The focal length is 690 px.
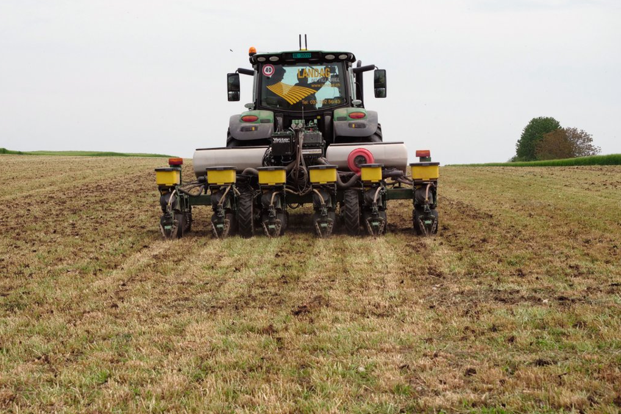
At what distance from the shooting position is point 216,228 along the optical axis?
11.3 meters

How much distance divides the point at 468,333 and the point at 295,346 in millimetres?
1399

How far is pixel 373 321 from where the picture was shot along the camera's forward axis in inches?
235

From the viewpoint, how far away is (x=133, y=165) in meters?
31.0

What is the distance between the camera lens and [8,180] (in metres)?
23.6

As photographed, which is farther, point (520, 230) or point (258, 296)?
point (520, 230)

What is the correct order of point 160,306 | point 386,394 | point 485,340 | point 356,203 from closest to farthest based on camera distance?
point 386,394, point 485,340, point 160,306, point 356,203

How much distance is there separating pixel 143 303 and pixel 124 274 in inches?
68.0

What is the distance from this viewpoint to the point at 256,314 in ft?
20.7

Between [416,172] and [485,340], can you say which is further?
[416,172]

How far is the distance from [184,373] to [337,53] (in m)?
8.54

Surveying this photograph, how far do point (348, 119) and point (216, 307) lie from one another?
614 cm

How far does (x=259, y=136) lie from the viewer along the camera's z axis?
12.0 metres

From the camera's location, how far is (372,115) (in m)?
12.4

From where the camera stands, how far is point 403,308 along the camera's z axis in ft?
21.1

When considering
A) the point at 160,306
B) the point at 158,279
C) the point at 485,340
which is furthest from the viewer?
the point at 158,279

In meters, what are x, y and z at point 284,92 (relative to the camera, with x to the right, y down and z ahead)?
(-0.47, -2.09, 12.52)

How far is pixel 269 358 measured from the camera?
5.03 meters

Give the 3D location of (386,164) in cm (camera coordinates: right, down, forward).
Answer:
(130, -72, 1180)

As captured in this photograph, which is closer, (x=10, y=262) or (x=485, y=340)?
(x=485, y=340)

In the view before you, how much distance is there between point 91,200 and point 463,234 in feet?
34.8

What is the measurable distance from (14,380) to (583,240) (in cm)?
837

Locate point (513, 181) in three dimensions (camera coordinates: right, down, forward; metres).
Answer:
(6.73, -0.86, 23.04)
